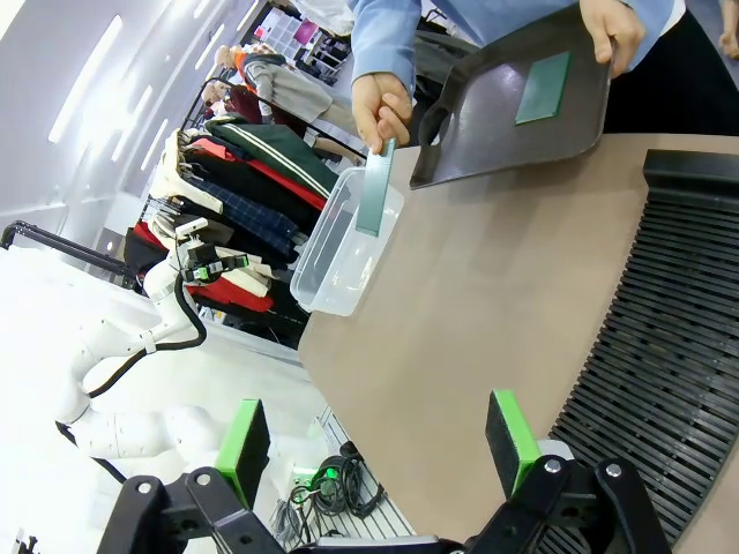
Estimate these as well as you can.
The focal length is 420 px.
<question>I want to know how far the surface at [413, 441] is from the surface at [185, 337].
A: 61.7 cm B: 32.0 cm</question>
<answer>A</answer>
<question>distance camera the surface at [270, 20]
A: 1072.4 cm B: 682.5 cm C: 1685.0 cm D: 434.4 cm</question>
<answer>D</answer>
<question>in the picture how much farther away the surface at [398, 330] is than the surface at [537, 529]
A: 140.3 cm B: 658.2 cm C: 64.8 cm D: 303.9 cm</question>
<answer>C</answer>
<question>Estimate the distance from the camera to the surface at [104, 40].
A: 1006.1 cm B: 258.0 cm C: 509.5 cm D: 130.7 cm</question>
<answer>B</answer>
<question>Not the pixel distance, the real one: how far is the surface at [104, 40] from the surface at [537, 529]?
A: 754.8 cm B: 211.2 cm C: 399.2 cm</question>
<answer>C</answer>
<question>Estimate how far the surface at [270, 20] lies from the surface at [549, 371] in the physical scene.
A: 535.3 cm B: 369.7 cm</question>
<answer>A</answer>
